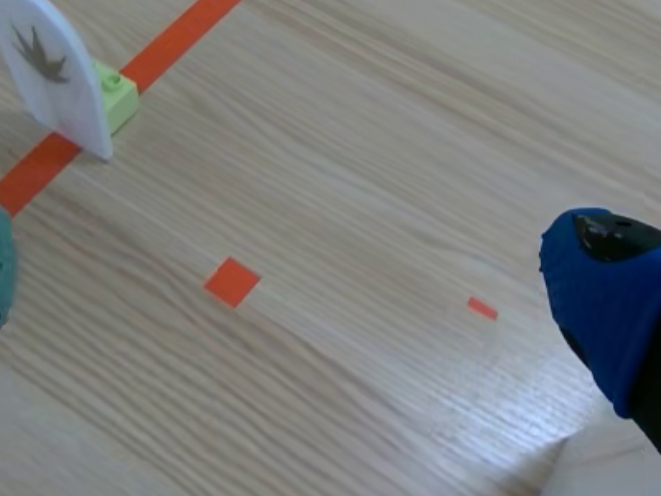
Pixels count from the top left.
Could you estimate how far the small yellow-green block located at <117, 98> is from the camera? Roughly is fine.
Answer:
33 centimeters
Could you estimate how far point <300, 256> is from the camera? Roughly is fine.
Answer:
32 centimeters
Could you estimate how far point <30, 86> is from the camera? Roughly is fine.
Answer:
31 centimeters
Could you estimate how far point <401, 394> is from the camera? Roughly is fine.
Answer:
30 centimeters
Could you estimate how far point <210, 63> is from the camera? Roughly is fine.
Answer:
37 centimeters
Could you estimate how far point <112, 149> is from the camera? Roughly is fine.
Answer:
33 centimeters
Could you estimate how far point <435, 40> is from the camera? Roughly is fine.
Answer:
39 centimeters
